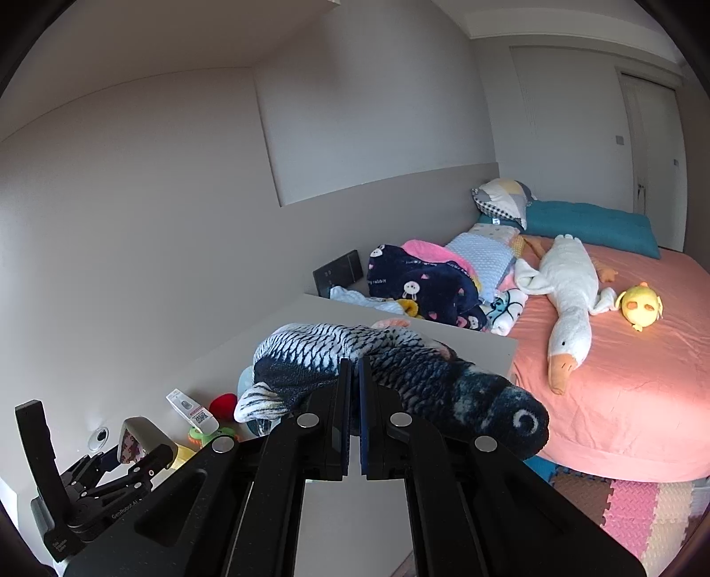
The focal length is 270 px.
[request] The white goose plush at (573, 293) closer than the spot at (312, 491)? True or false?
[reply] False
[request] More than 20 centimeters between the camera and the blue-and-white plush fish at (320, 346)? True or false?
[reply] False
